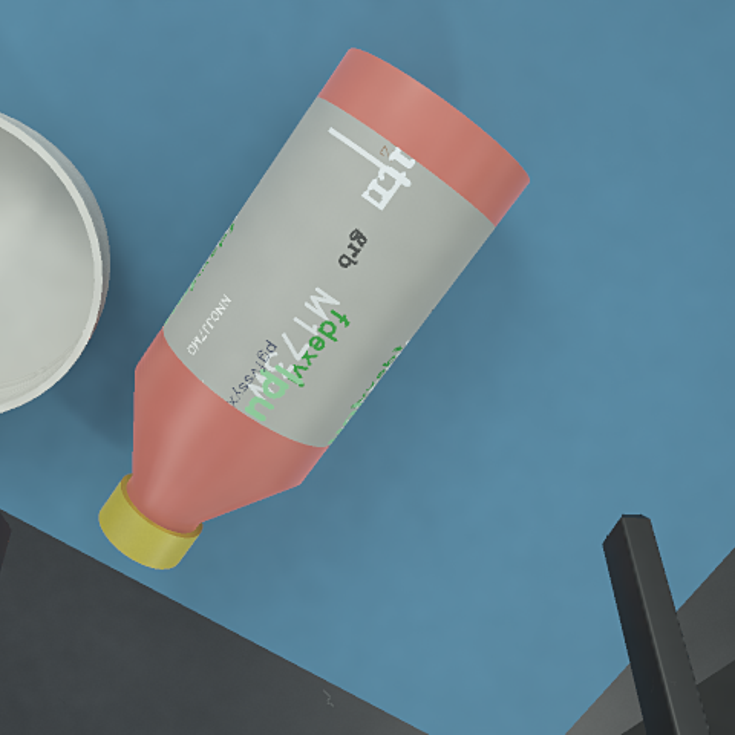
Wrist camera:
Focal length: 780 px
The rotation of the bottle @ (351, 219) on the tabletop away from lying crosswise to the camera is 53°.
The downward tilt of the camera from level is 71°.
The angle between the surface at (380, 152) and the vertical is 67°.
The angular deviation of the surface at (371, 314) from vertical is 70°.
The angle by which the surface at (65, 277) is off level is 0°.
